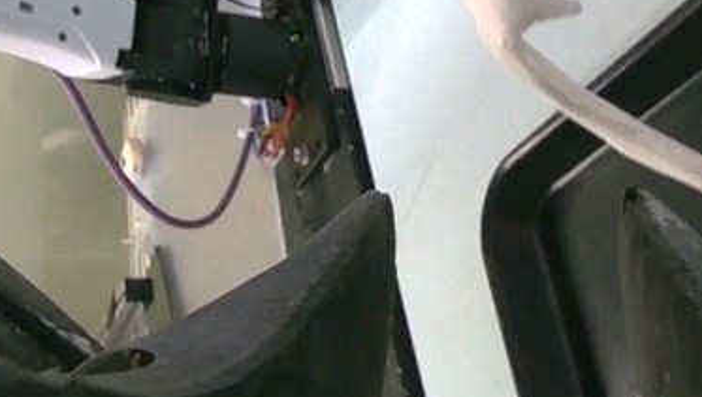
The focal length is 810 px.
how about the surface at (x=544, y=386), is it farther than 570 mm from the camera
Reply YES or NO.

NO

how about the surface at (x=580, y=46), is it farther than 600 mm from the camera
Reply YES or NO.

NO

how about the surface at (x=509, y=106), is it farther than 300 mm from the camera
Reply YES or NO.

YES

